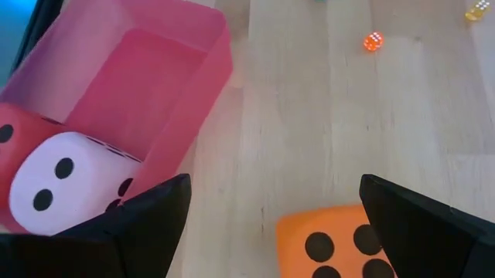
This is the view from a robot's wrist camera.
Splitting the picture with one vertical line so the orange die @ 373,41 and the red die @ 26,127 land on different sides, which side gets the red die @ 26,127: left or right?

left

Reading the photo as a north-up map, which of the orange die @ 373,41 or the red die @ 26,127 would you reach first when walking in from its northern edge?

the orange die

After rotating the image 360 degrees, is the red die @ 26,127 on the right or left of the orange die @ 373,41?

left

